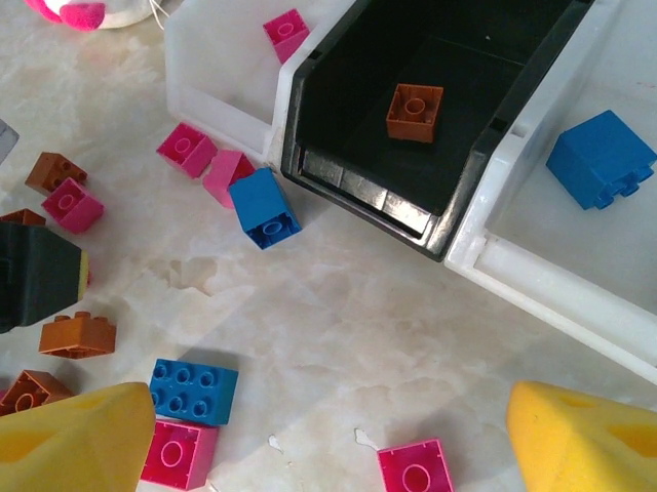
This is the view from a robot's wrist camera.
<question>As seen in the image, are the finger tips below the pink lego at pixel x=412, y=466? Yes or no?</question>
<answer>No.</answer>
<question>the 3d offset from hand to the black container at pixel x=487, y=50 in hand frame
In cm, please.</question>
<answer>Right: 11.8 centimeters, then up: 7.7 centimeters, then forward: 26.2 centimeters.</answer>
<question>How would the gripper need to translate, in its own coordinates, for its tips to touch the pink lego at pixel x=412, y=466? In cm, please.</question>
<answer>Right: 4.0 centimeters, then down: 10.7 centimeters, then forward: 6.0 centimeters.</answer>
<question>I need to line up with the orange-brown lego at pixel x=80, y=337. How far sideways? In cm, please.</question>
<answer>Left: 15.8 centimeters.</answer>
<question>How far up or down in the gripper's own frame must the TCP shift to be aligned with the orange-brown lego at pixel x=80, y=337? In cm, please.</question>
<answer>Down: 8.8 centimeters.</answer>
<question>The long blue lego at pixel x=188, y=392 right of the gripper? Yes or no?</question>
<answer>No.</answer>
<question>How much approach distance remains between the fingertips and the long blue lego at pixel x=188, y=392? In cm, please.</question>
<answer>Approximately 10.8 centimeters.</answer>
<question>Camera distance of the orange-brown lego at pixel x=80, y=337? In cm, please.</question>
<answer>Approximately 25.4 centimeters.</answer>
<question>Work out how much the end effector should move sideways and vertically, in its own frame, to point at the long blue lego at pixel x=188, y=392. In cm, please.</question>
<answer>Left: 8.3 centimeters, then down: 10.6 centimeters.</answer>
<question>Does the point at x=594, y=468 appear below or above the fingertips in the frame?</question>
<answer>Below.</answer>
